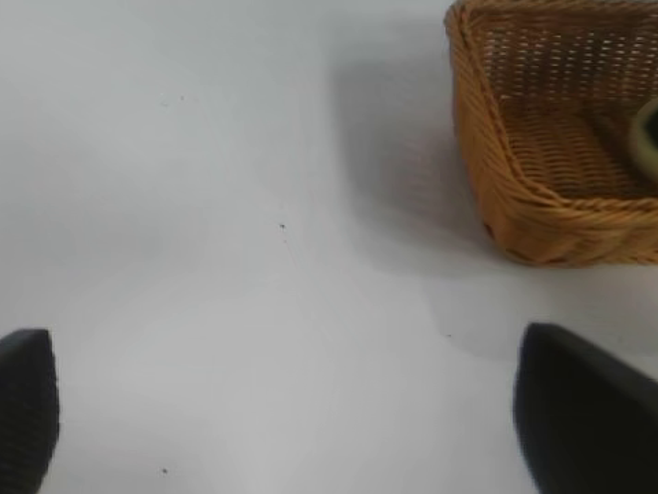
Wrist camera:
What is the direct line distance between the point at (555,273) and the point at (44,443)? Give it in mm.
Answer: around 387 mm
closer one? the point at (555,273) / the point at (44,443)
Answer: the point at (44,443)
Is the point at (181,369) nearer than 800 mm to the camera or not?
Answer: yes
checking depth order, the point at (88,135) or the point at (262,361) nearer the camera?
Answer: the point at (262,361)
How far away does the point at (163,70) sit from the point where this was shot? Give it in mm.
Answer: around 534 mm
What is the distance between the camera and the point at (195,225)? Give it in mm.
Answer: around 445 mm
